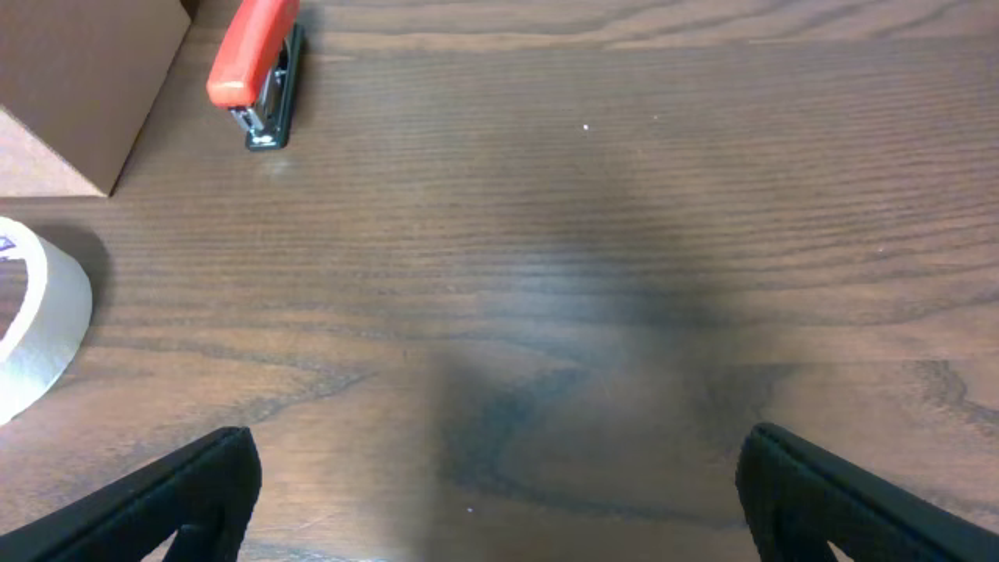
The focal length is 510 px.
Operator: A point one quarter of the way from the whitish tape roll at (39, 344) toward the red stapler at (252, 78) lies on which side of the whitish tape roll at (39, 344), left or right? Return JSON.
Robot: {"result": "right"}
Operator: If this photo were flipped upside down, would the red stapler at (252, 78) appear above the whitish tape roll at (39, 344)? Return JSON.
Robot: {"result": "no"}
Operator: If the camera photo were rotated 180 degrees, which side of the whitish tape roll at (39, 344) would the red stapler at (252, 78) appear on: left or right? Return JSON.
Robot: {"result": "left"}
